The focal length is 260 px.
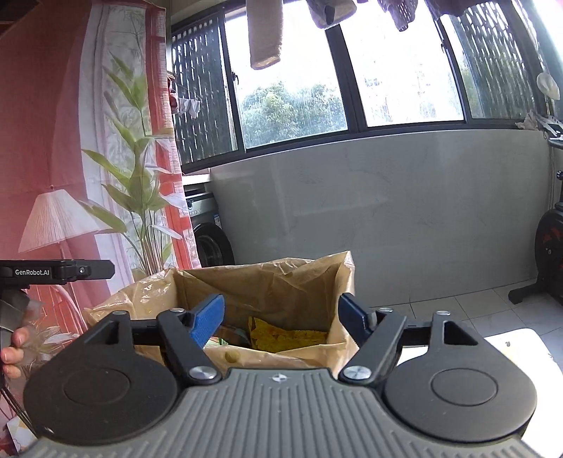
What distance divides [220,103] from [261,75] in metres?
0.35

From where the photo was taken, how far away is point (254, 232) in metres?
1.59

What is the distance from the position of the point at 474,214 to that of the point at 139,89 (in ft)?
5.60

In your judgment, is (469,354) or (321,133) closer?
(469,354)

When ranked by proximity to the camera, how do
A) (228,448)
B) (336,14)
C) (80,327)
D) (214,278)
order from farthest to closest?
(336,14) > (80,327) > (214,278) > (228,448)

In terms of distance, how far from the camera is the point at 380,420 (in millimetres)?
40

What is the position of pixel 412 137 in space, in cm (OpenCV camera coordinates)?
(71.6, -51.1, 121.9)

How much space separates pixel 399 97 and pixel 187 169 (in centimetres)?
146.4

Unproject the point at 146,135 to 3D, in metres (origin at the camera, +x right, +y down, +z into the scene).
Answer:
(-0.426, -0.310, 0.721)

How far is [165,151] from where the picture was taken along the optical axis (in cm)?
79.8

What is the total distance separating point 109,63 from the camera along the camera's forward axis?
554mm

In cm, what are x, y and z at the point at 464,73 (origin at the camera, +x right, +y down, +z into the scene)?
(117.9, -101.5, 112.9)

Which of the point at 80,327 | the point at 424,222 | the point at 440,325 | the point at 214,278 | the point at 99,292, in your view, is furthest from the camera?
the point at 424,222

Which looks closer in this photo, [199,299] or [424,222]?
[199,299]

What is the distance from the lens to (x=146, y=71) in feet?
2.28

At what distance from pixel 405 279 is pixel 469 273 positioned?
44.2 cm

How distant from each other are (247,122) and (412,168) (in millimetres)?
1041

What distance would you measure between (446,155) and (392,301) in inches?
35.89

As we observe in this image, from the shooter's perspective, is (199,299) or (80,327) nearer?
(199,299)

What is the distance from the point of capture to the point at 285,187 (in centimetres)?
147.6

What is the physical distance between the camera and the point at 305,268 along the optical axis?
0.34m

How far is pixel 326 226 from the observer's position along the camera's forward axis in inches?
57.64

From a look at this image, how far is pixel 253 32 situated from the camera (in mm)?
1033
